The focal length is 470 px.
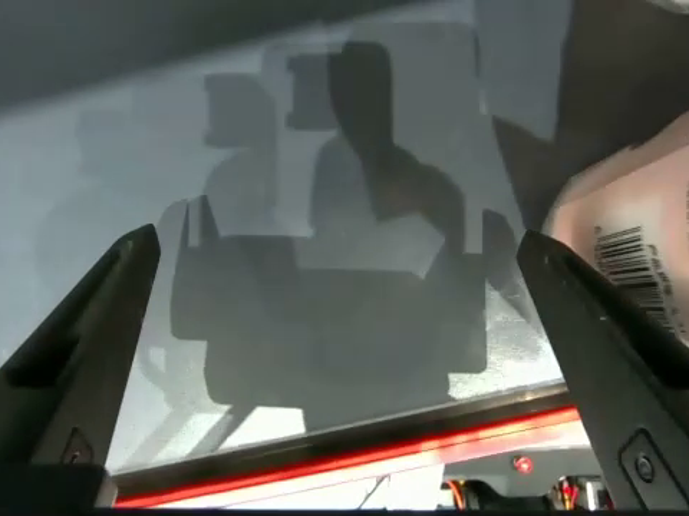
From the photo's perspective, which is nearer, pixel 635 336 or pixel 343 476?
pixel 635 336

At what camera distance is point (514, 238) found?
6.31 inches

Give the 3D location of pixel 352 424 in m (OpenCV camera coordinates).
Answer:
(0.003, 0.055, 0.154)

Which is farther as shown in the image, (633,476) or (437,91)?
(437,91)

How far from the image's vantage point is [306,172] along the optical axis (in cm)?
16.2

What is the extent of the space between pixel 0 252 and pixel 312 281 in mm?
114

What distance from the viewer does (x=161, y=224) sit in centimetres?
16.0

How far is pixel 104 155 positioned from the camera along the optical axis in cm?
16.3

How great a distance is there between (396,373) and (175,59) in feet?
0.44

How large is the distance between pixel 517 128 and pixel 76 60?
15.8 cm

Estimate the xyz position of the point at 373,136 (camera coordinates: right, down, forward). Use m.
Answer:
(0.010, -0.041, 0.163)

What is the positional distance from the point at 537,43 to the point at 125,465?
200mm

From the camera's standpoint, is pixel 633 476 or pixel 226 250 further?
pixel 226 250

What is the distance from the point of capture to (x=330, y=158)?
16.2 cm

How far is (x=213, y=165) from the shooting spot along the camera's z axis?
0.532ft

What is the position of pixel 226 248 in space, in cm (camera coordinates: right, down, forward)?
(-4.1, -0.3, 16.0)

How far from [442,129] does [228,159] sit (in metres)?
0.07

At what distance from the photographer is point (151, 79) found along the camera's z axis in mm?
164

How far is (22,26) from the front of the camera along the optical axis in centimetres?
16.6

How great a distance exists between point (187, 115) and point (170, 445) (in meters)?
0.12

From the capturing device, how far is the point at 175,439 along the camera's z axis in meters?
0.15
